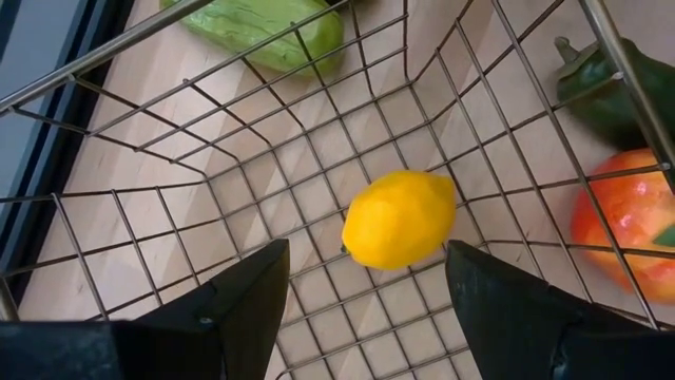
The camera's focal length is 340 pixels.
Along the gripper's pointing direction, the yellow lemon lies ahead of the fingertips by 7 centimeters.
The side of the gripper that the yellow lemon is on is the right.
